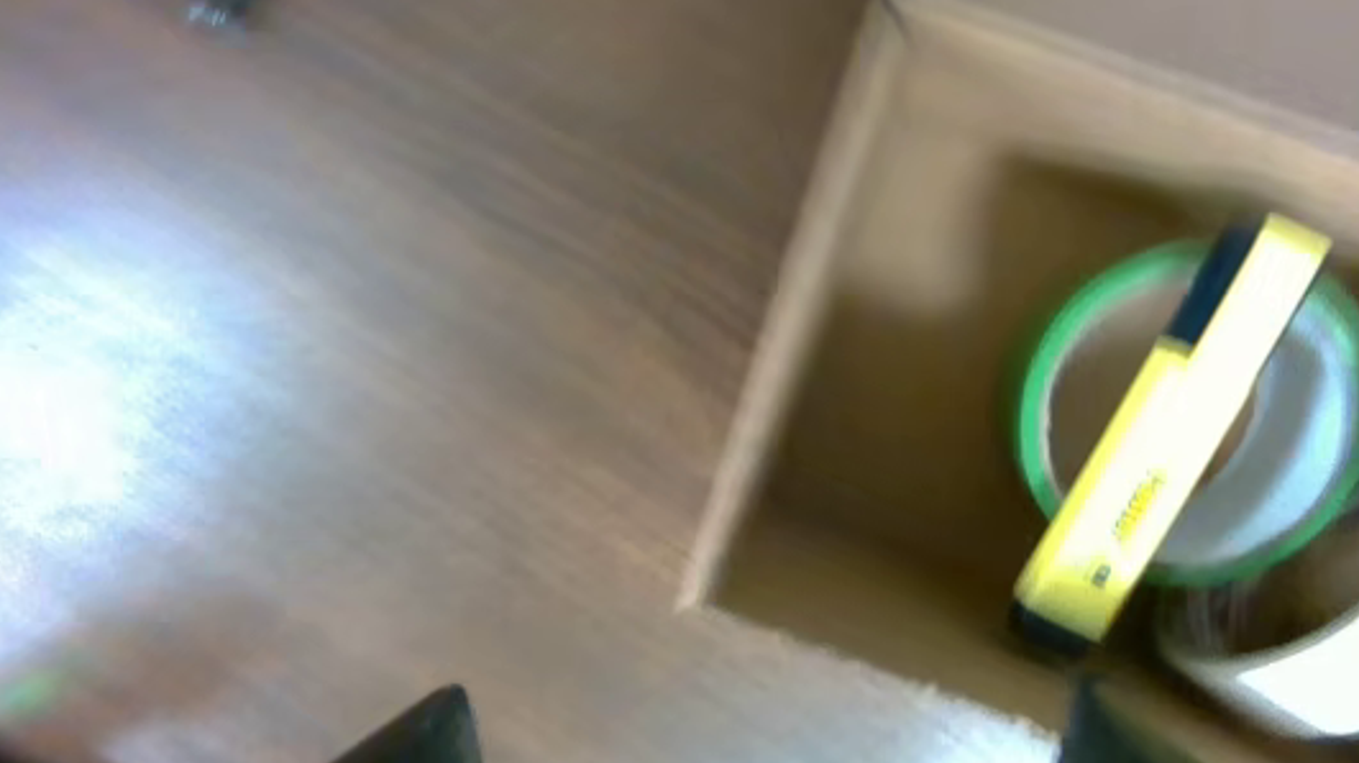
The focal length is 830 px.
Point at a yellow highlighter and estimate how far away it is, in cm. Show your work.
Location: (1206, 359)
Endpoints: (1041, 643), (1288, 221)
Span in pixels = sqrt((1288 - 1041)^2 + (643 - 221)^2) = 489 px
Physical span: about 11.8 cm
Depth = focal length * physical span / span in pixels = 830 * 11.8 / 489 = 20.0 cm
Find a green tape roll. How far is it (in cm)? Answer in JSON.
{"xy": [1265, 505], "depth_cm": 21.4}
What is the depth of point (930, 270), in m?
0.26
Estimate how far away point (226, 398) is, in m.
0.30
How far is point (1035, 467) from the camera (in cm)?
22.0
